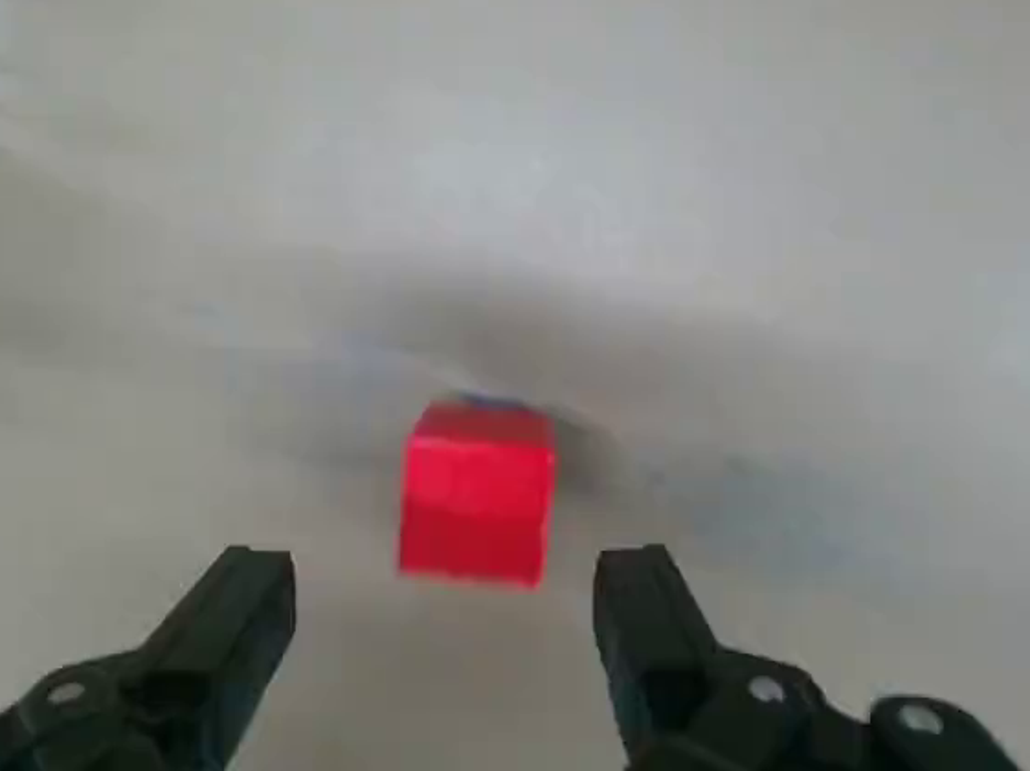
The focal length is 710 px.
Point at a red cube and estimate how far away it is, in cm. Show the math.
Position in the image: (478, 481)
Edge pixels: (404, 481), (552, 499)
Size in the image = sqrt((552 - 404)^2 + (499 - 481)^2) = 149 px
True size: about 4.9 cm
Depth = focal length * true size / size in the image = 710 * 4.9 / 149 = 23.3 cm
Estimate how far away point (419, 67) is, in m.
0.321
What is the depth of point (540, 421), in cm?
31.0
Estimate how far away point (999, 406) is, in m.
0.325
